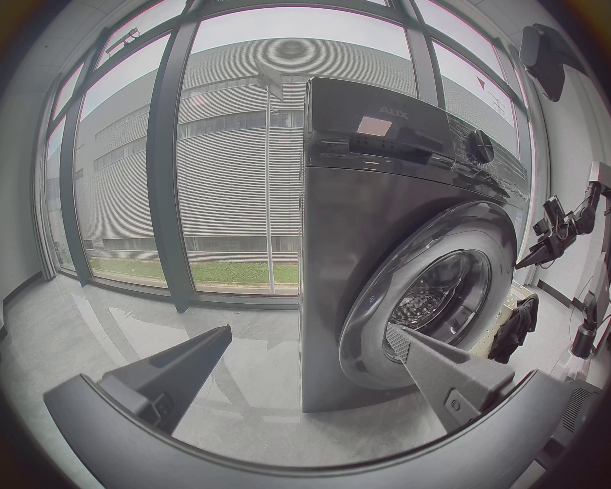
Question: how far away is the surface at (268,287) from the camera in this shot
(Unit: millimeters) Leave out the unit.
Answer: 993

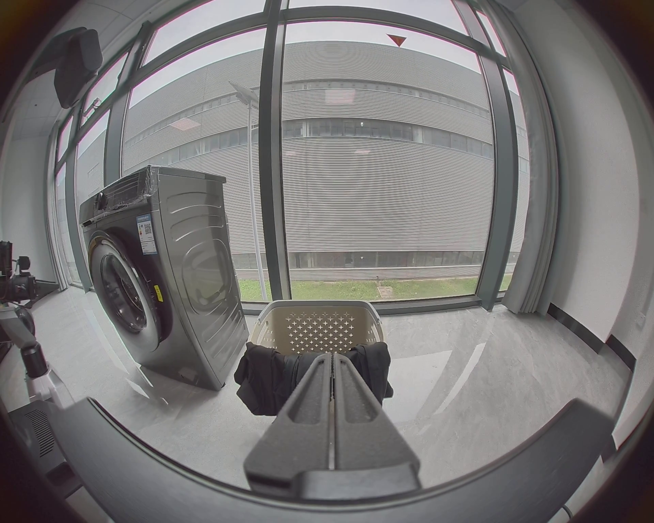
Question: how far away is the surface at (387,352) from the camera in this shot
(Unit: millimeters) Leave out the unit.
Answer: 383

